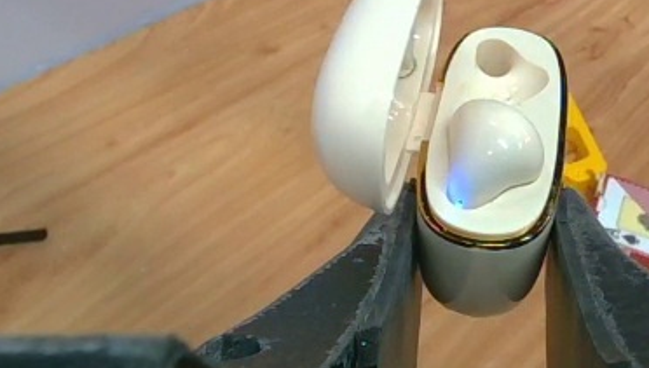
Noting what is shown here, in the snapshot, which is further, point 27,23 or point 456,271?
point 27,23

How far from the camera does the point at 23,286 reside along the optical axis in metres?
0.520

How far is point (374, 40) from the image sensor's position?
11.2 centimetres

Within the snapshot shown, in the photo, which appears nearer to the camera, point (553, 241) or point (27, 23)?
point (553, 241)

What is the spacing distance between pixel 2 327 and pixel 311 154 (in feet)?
0.726

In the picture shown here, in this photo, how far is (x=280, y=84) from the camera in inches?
24.99

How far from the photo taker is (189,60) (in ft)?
2.139

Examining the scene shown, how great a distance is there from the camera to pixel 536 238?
0.365ft

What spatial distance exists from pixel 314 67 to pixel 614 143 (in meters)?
0.260

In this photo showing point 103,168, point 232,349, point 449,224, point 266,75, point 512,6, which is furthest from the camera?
point 512,6

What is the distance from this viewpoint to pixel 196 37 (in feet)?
2.194

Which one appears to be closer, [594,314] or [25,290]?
[594,314]

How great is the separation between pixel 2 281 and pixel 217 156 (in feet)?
0.508

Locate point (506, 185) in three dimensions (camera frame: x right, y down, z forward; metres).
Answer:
(0.027, 0.000, 0.112)

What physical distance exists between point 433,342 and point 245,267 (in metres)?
0.134

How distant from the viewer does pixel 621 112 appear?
0.618m

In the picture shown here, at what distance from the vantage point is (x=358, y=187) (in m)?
0.113

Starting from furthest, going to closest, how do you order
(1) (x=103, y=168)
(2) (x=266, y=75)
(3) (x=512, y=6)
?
(3) (x=512, y=6) → (2) (x=266, y=75) → (1) (x=103, y=168)

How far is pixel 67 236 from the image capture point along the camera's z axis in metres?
0.543

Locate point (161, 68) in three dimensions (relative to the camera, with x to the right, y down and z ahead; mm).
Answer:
(-127, -94, 645)

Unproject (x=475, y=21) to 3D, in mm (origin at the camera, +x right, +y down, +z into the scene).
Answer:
(141, -152, 691)

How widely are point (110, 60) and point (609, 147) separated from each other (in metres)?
0.411

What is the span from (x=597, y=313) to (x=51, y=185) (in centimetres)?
53.0
